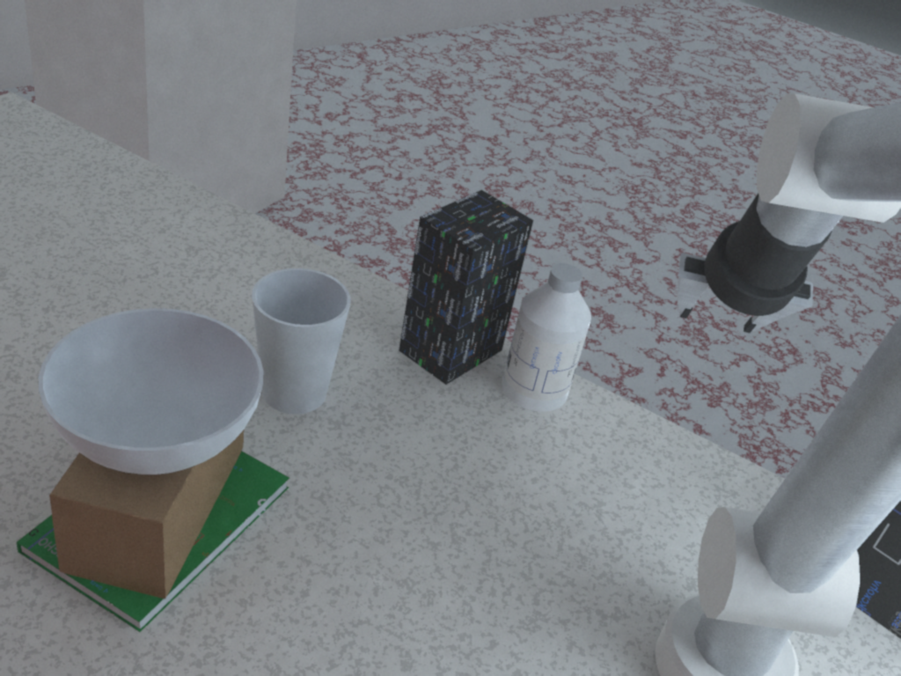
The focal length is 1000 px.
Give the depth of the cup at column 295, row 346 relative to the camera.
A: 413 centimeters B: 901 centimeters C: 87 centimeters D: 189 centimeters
C: 87 centimeters
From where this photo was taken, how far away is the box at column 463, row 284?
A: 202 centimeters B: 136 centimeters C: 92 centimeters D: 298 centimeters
C: 92 centimeters
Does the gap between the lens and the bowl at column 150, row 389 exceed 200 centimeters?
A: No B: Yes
A: No
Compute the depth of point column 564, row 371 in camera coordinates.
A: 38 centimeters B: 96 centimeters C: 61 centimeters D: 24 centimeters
B: 96 centimeters
